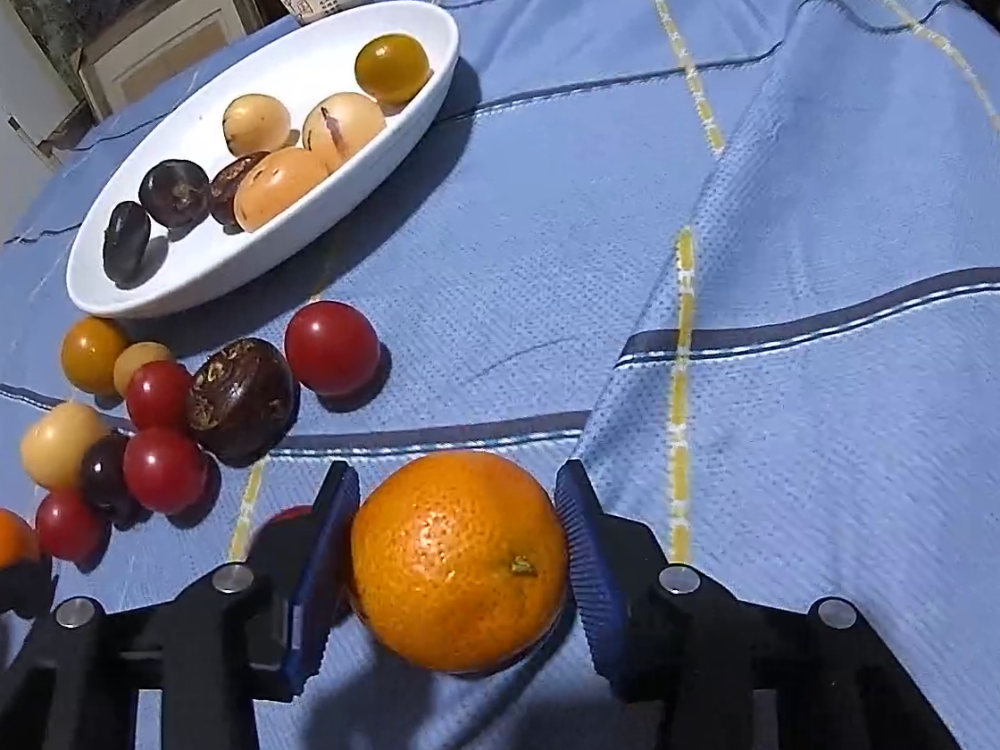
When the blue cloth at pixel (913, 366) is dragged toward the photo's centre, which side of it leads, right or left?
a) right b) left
b
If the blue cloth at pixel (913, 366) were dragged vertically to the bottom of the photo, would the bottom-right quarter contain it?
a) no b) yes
b
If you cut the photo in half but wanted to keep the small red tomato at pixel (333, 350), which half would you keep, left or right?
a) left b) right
a
